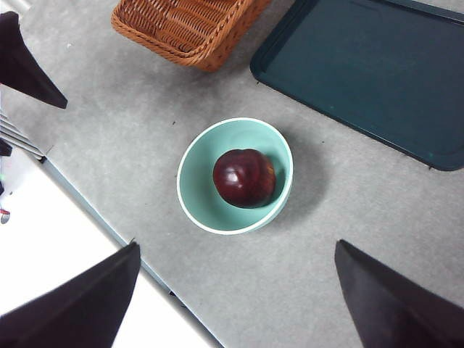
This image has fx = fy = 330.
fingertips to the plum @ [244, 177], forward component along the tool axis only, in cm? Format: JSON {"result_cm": 17.8}
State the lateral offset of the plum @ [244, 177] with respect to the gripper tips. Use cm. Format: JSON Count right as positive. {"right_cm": 0.6}
